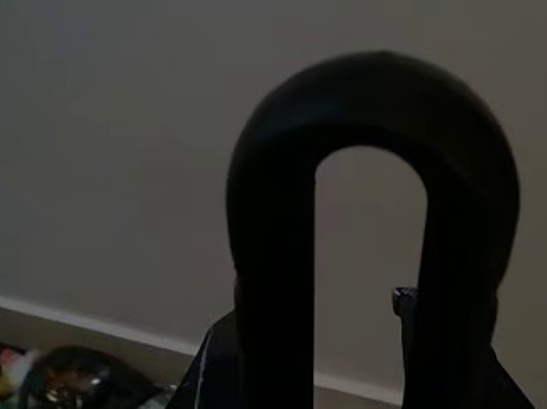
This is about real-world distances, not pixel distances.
Prompt: how far point (109, 360) from point (36, 294)
Response: 11.7cm

Prompt: As seen in the photo, which lies farther from the camera: point (468, 122) or point (85, 308)?
Response: point (85, 308)

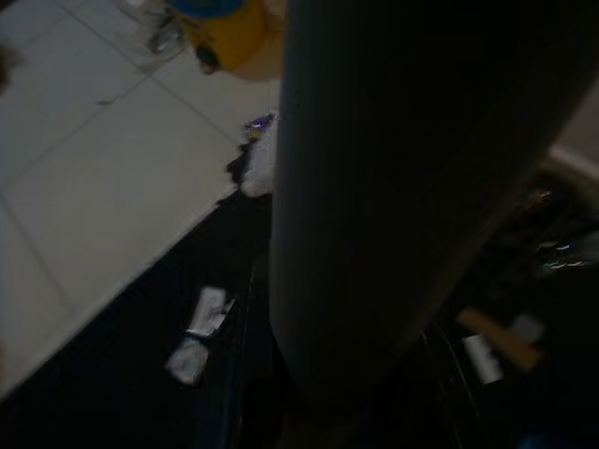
Prompt: how far point (331, 368) from the pale broom handle seen at (393, 187)
Response: 3.2cm

Prompt: As seen in the photo, which lies farther from the camera: point (331, 368) or point (78, 309)?
Response: point (78, 309)

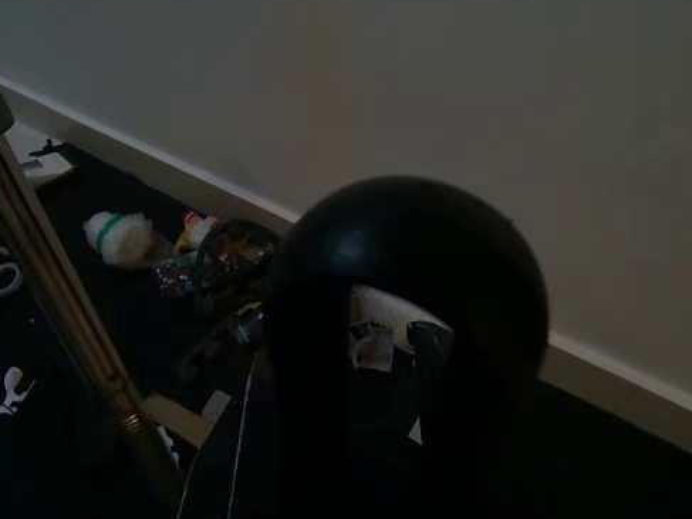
Prompt: how far point (184, 235) from the black round knob seen at (407, 269)
Response: 76.7cm

Prompt: As seen in the photo, which lies farther from the camera: the black round knob seen at (407, 269) or point (510, 78)?
Response: point (510, 78)

